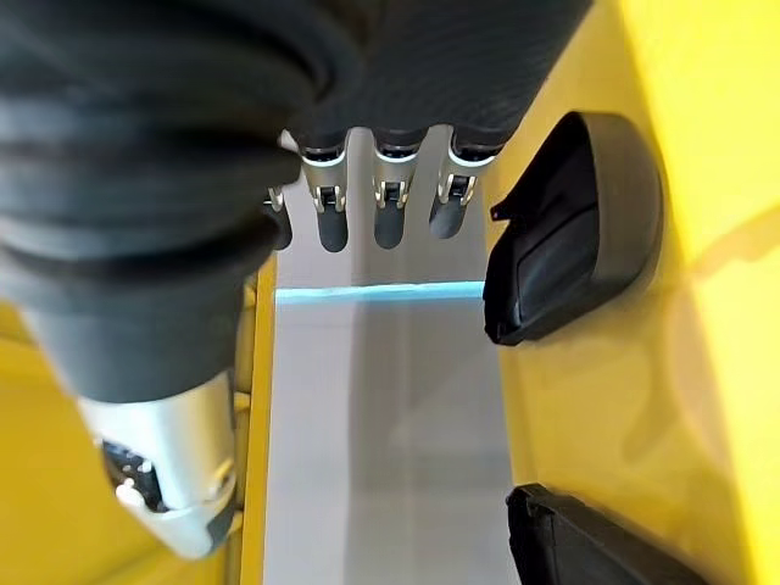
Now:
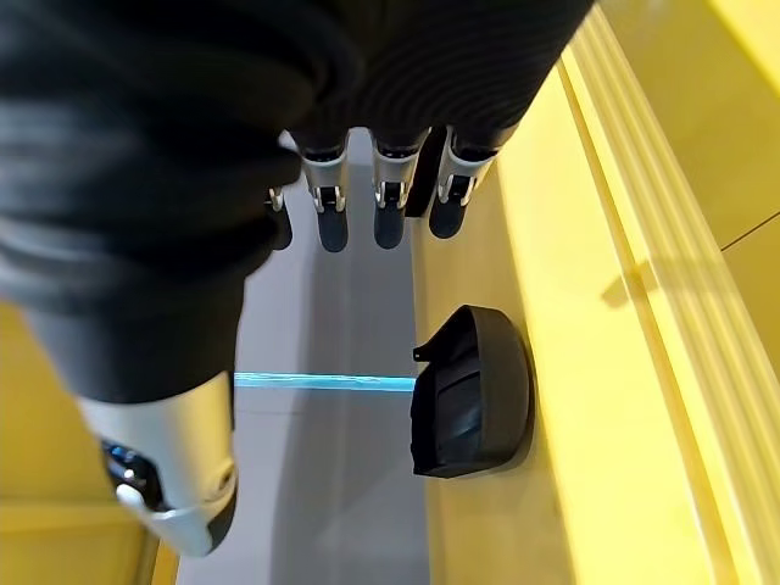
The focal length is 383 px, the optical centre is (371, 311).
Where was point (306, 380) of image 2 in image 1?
[363, 293]
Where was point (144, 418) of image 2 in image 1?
on the gripper
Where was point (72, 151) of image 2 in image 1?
on the gripper
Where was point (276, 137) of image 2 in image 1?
on the gripper
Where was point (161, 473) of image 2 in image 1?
on the gripper
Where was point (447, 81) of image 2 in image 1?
on the gripper
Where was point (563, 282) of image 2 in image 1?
[712, 37]
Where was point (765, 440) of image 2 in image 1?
out of view
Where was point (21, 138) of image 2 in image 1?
on the gripper
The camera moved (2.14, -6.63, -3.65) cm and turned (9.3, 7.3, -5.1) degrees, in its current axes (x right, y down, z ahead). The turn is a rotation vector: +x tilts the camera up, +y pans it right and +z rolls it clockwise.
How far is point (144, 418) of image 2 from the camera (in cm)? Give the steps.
Match in image 1: it moves with the camera, so can't triangulate
Estimated depth ≈ 7.1 cm
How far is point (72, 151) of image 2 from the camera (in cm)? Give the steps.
Match in image 1: it moves with the camera, so can't triangulate
Estimated depth ≈ 4.6 cm
